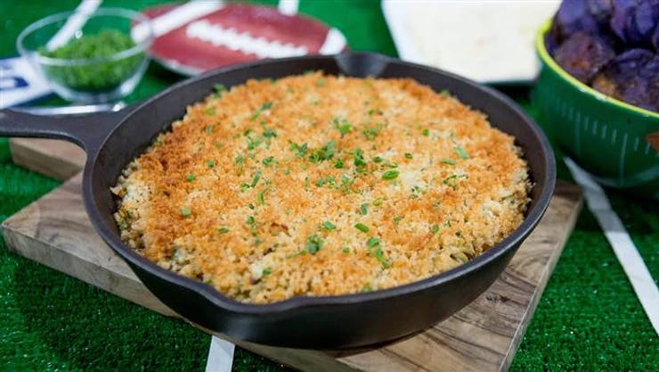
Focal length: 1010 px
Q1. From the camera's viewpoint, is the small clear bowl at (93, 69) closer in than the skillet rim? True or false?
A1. False.

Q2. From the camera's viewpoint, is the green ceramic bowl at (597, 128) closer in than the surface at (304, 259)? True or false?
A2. False.

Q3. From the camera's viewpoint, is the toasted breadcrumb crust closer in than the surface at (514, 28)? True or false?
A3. True.

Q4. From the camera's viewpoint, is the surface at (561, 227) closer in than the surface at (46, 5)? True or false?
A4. True.

